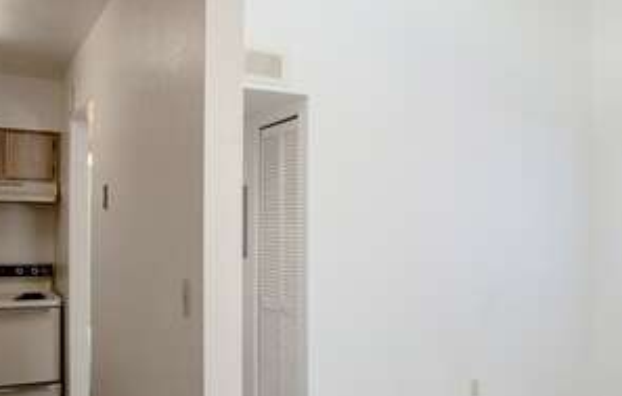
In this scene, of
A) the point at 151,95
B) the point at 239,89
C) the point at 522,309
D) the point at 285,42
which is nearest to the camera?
the point at 239,89

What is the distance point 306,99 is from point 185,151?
5.48 ft

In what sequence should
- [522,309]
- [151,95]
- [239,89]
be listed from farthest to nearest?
[522,309]
[151,95]
[239,89]

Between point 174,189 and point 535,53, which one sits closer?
point 174,189

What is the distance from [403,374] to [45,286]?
311 cm

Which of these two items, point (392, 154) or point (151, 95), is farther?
point (392, 154)

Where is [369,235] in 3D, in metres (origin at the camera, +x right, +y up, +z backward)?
(0.37, -0.24, -3.95)

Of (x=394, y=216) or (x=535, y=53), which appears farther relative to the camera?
(x=535, y=53)

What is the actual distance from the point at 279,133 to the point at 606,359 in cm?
310

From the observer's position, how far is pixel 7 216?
17.4 feet

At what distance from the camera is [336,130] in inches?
152

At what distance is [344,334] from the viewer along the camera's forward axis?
12.5 feet

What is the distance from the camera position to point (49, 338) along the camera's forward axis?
4.72 metres

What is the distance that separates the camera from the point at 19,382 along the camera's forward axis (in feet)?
15.2

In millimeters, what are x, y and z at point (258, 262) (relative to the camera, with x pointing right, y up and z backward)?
(-348, -446, -4346)

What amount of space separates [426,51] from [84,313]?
2980 millimetres

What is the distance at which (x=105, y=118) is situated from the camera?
349 cm

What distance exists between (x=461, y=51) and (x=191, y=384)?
3.14m

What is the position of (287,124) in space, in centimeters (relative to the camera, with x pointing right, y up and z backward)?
(-14, 45, -406)

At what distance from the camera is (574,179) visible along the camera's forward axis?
4.97m

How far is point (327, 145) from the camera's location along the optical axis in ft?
12.6

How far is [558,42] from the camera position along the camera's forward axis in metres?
4.93

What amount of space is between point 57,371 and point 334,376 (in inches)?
88.6
